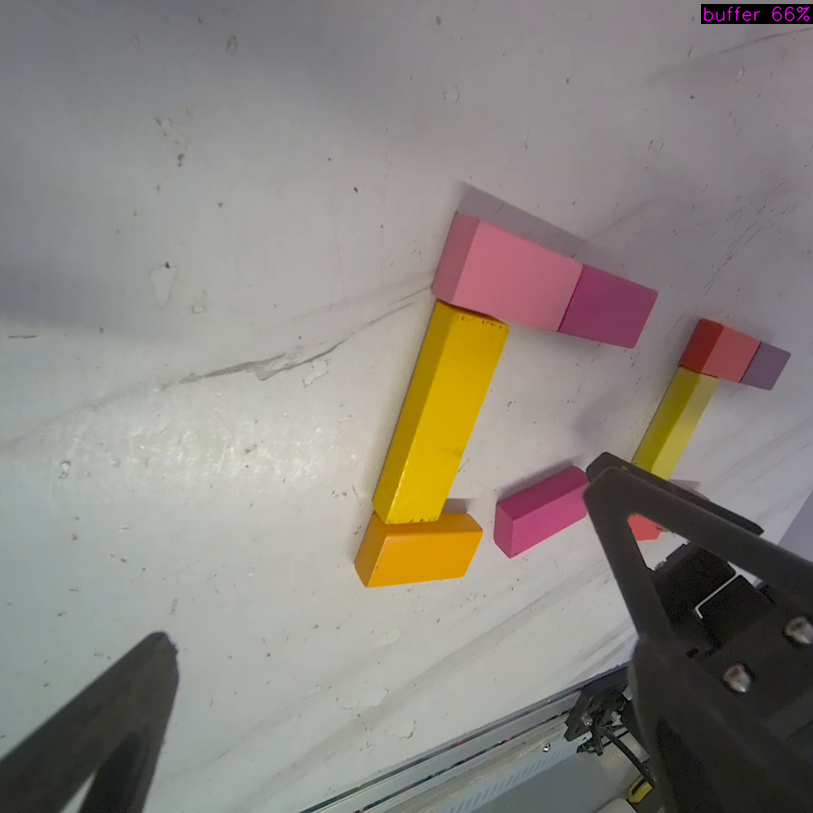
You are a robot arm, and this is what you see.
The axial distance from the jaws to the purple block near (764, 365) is 24 centimeters.
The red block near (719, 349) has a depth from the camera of 28 centimeters.
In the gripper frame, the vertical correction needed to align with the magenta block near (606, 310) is 3 centimeters up.
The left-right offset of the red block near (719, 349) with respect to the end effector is 19 centimeters to the right.
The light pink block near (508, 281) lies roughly 13 centimeters from the fingertips.
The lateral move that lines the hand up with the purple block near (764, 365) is 25 centimeters to the right.
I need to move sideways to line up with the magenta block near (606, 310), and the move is 9 centimeters to the right.
